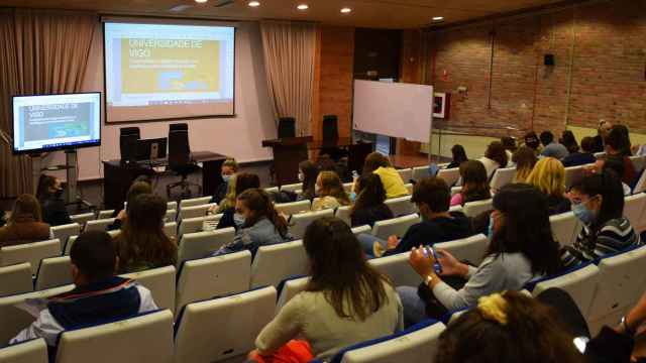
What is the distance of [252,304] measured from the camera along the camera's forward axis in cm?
307

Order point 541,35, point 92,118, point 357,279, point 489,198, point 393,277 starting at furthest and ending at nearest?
point 541,35
point 92,118
point 489,198
point 393,277
point 357,279

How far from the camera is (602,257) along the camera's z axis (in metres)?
3.36

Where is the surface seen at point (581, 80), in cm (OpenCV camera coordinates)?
(466, -183, 1186)

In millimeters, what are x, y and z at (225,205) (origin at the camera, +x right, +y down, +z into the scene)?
(-851, 207, 5750)

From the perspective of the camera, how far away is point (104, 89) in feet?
36.9

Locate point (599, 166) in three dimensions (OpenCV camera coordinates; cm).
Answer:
(269, -14, 643)

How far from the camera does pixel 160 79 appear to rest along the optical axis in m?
11.9

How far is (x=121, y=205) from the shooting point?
31.2 feet

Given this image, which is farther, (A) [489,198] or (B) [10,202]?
(B) [10,202]

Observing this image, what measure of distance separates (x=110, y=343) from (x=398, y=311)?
1162mm

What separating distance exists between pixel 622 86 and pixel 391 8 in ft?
13.6

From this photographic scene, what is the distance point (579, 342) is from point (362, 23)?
39.2ft

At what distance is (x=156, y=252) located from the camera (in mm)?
3842

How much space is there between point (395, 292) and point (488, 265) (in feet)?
1.50

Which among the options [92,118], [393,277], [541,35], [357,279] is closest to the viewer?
[357,279]

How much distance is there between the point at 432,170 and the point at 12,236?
4860mm

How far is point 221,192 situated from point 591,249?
437 cm

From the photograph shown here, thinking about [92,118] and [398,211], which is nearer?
[398,211]

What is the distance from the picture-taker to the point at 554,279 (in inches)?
113

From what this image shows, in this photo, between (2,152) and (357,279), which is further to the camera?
(2,152)

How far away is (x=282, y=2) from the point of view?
10242 mm

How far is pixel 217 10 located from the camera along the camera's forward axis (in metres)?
11.0
